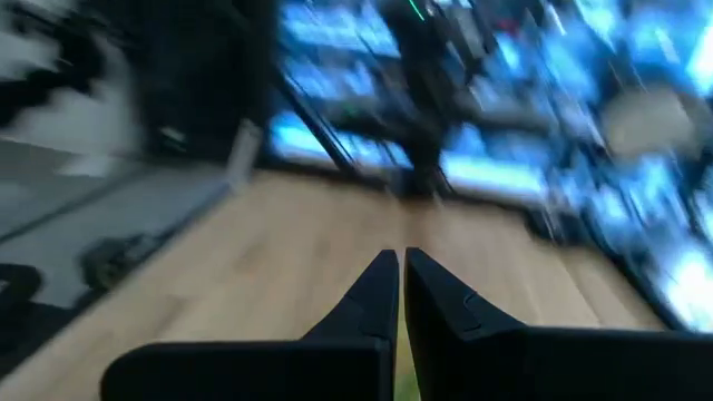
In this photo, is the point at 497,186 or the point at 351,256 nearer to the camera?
the point at 351,256

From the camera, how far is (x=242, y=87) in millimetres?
720

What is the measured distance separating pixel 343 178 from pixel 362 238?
23.2 centimetres

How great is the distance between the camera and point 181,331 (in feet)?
1.256

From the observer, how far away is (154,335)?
373mm

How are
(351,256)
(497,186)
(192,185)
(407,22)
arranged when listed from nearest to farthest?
(351,256) < (407,22) < (192,185) < (497,186)

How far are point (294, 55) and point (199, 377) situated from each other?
0.734m

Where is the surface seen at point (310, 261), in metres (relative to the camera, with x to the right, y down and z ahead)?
(-0.075, 0.083, 0.518)

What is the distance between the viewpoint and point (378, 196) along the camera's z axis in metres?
0.729

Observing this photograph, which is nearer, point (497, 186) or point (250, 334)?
point (250, 334)

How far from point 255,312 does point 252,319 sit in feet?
0.034

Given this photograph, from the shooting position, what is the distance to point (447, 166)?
744 mm

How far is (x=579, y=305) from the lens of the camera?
19.71 inches

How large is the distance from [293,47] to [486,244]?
1.671 ft

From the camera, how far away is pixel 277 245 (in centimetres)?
54.1

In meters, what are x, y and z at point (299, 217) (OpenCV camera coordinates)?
(-0.109, 0.025, 0.621)

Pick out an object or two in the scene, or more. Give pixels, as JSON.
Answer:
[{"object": "box", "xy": [406, 362]}]

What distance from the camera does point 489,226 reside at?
67.5cm
